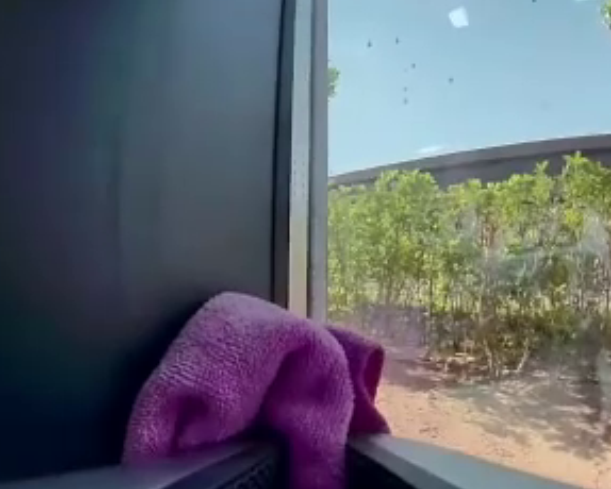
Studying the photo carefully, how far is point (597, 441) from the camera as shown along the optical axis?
0.474m

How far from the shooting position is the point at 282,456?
8.4 centimetres

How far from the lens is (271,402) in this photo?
0.093 m

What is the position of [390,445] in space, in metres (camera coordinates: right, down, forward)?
(0.025, 0.060, 0.084)

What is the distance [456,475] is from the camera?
64mm

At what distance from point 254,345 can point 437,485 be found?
0.065 metres

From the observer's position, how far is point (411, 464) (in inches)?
2.80

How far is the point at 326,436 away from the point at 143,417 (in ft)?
0.189

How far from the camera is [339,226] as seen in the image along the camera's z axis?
4.170ft

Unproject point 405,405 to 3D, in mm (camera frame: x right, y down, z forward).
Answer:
(280, 450, 808)

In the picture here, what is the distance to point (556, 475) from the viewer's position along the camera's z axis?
0.409m

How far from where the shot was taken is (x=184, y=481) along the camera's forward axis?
0.061 meters

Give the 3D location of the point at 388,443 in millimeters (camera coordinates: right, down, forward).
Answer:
(25, 61, 85)

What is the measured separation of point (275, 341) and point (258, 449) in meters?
0.033

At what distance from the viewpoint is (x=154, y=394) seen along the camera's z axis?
0.089 m

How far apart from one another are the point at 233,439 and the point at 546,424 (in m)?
0.885
